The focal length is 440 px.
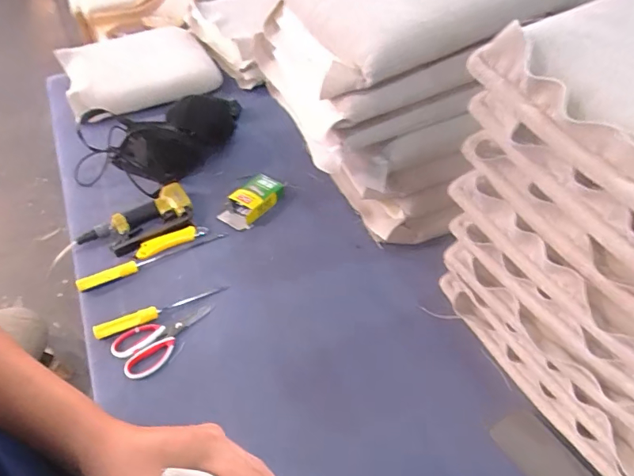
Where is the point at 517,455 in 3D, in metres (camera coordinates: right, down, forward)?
(0.293, 0.320, 0.667)

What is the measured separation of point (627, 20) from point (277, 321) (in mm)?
661

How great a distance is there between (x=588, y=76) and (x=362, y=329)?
51.6 cm

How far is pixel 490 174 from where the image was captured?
2.028ft

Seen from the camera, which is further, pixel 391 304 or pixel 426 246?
pixel 426 246

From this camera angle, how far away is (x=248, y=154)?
4.360ft

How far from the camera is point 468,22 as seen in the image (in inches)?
29.17

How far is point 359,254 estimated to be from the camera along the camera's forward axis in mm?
958

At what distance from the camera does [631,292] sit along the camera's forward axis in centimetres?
47.3

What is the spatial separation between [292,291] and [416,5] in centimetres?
54.7

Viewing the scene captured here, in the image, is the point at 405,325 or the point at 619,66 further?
the point at 405,325

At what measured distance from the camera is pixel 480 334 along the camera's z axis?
2.609 feet

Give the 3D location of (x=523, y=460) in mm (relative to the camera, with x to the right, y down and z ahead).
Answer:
(300, 326, 662)

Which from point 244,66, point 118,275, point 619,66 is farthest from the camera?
point 244,66

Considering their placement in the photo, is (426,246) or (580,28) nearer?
(580,28)

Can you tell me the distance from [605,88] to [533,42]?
0.096 metres

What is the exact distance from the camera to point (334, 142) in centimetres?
83.3

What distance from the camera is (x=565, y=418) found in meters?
0.673

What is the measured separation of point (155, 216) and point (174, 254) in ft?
0.489

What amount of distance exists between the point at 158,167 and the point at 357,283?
2.006ft

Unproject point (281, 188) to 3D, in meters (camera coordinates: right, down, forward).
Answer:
(-0.088, -0.119, 1.070)

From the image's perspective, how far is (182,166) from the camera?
44.60 inches

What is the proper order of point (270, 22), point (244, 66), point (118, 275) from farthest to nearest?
point (244, 66), point (270, 22), point (118, 275)
